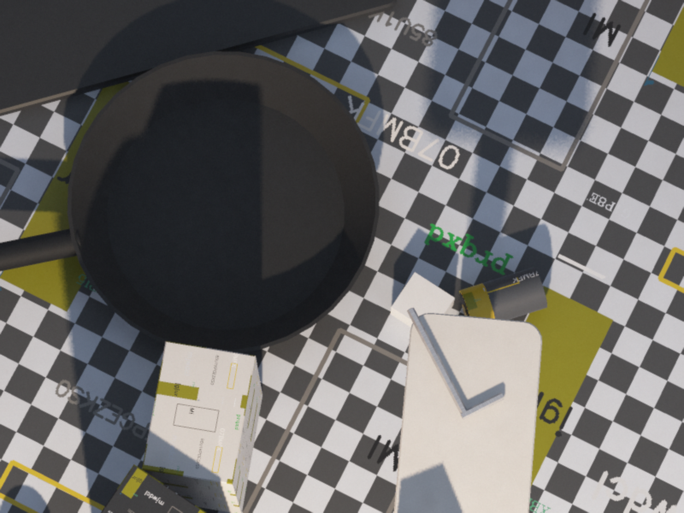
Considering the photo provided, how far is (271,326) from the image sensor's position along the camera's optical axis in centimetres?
200.2

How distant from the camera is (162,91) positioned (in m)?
2.034

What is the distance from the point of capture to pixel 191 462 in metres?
1.828

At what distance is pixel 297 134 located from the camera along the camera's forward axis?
204.8 centimetres

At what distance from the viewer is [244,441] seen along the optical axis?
6.181ft

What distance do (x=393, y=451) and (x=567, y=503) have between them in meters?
0.138

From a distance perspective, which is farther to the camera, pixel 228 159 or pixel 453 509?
pixel 228 159

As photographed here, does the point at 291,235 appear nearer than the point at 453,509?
No

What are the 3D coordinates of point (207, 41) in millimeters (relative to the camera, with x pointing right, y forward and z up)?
(-107, 2057, 170)

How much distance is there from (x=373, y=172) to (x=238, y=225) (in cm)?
11.7

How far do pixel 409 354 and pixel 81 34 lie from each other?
461mm

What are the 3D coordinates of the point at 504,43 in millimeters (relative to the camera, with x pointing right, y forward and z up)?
(129, 2069, 170)

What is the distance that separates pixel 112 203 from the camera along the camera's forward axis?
2036 mm

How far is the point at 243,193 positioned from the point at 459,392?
0.355m

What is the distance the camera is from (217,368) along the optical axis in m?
1.843

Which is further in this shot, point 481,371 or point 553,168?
point 553,168

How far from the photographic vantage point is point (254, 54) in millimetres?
2020

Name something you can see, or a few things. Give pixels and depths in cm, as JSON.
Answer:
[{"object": "hex key", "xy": [445, 374], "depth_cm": 174.9}, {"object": "battery", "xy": [505, 296], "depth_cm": 199.0}]
